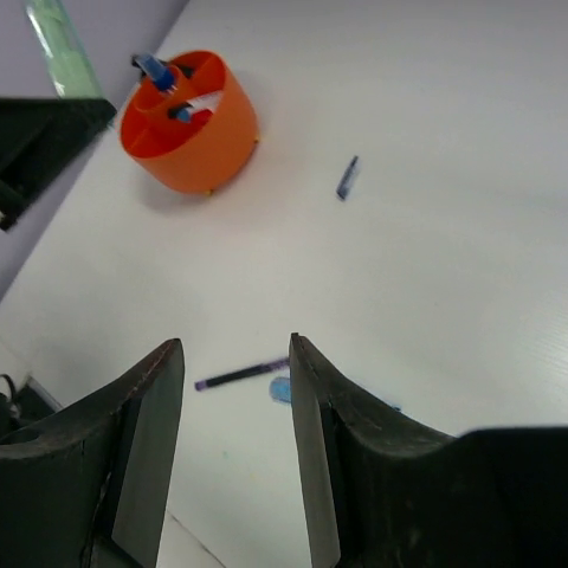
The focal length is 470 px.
If I flick the orange cup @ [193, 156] sideways toward whichever left-or-right border of the image is farthest, does it go left or right? Answer in JSON. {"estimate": "right"}
If the camera had to face away from the orange cup, which way would it rotate, left or right? Answer in JSON. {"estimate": "right"}
